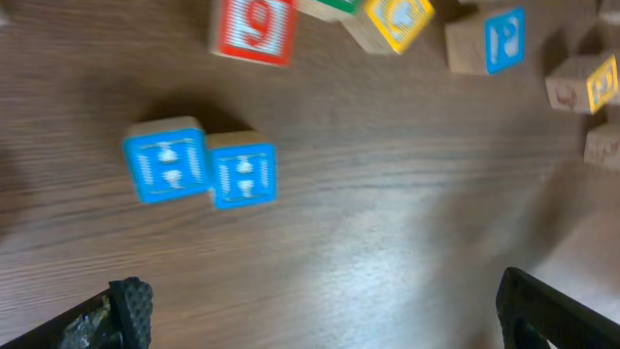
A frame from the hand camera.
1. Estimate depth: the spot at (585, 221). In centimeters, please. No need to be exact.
36
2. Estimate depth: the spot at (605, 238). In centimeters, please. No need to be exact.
39
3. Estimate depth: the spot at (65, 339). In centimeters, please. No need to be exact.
6
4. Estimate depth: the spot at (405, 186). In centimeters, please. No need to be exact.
24
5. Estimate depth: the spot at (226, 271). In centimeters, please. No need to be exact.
21
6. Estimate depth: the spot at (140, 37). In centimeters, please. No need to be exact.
15
